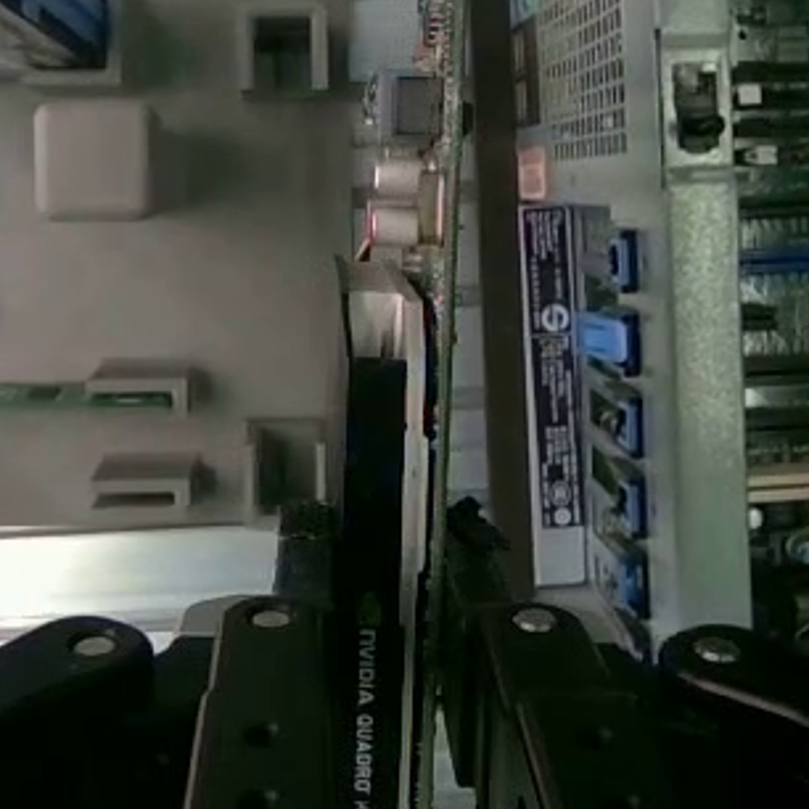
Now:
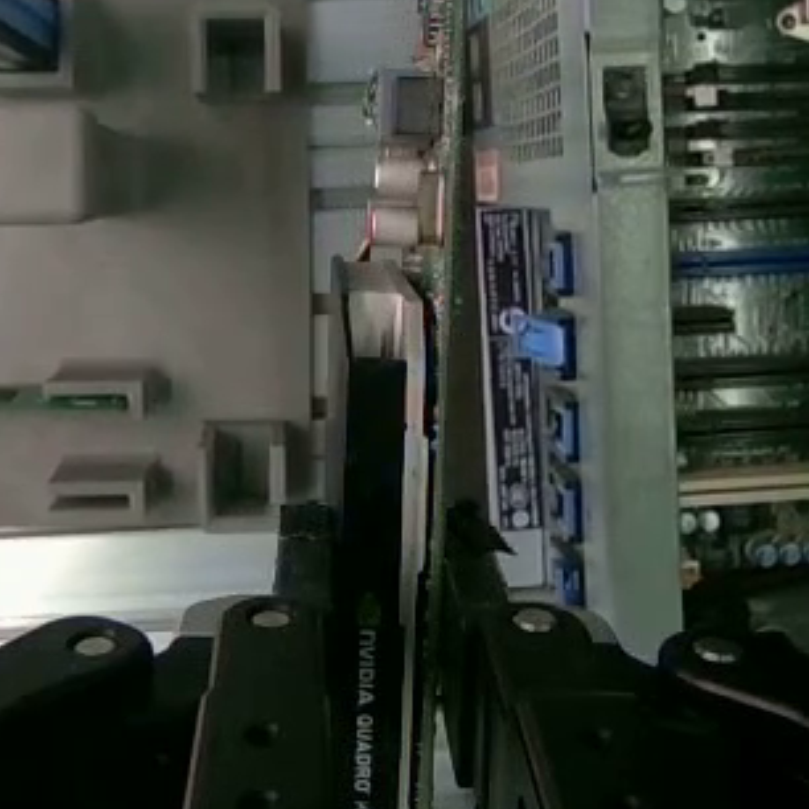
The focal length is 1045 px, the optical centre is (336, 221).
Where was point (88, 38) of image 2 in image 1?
[133, 36]
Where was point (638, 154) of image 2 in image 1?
[708, 151]
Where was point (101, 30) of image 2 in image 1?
[144, 28]
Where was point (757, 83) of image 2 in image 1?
[798, 81]
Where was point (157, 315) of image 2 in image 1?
[199, 313]
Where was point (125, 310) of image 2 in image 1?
[167, 308]
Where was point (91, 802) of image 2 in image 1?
on the gripper
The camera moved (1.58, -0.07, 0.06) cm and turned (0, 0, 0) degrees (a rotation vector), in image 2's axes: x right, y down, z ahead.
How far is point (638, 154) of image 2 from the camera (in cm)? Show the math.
Match in image 1: (708, 151)
Lens distortion: small
With the camera's turn undone = (708, 151) rotated by (0, 0, 0) degrees = (708, 151)
Disparity in x = 708 − 638 = 70 px
Pixels from centre = 708 − 336 = 372 px
Depth = (focal length × move right − pixels from centre × move ahead) / disparity = (1045 × 1.58 − 372 × 0.06) / 70 = (1651.1 − 22.32) / 70 = 1628.78 / 70 = 23.3 cm
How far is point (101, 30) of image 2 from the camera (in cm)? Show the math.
Match in image 1: (144, 28)
Lens distortion: small
With the camera's turn undone = (144, 28) rotated by (0, 0, 0) degrees = (144, 28)
Disparity in x = 144 − 101 = 43 px
Pixels from centre = 144 − 336 = -192 px
Depth = (focal length × move right − pixels from centre × move ahead) / disparity = (1045 × 1.58 − (-192) × 0.06) / 43 = (1651.1 − (-11.52)) / 43 = 1662.62 / 43 = 38.7 cm
